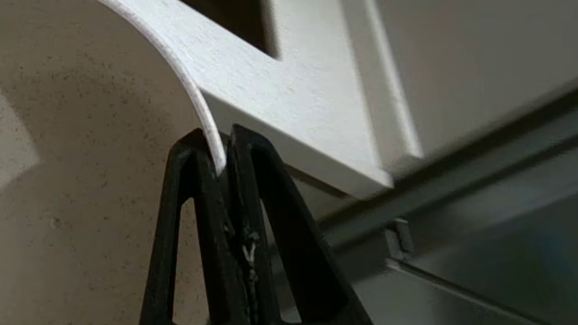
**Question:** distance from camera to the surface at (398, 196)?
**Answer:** I'd estimate 733 millimetres.

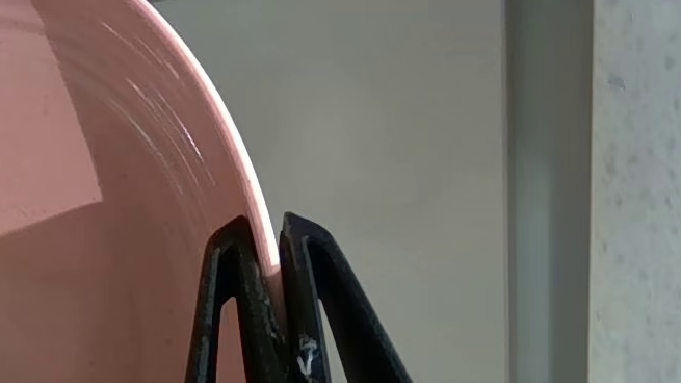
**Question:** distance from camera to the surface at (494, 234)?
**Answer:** I'd estimate 337 millimetres.

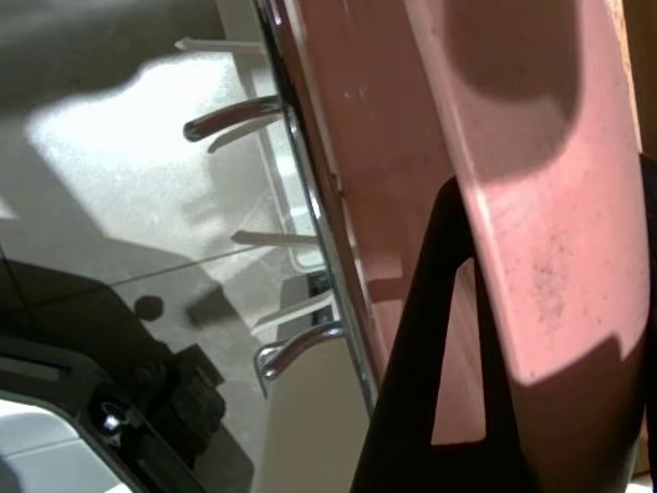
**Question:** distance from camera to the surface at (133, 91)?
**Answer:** I'd estimate 751 millimetres.

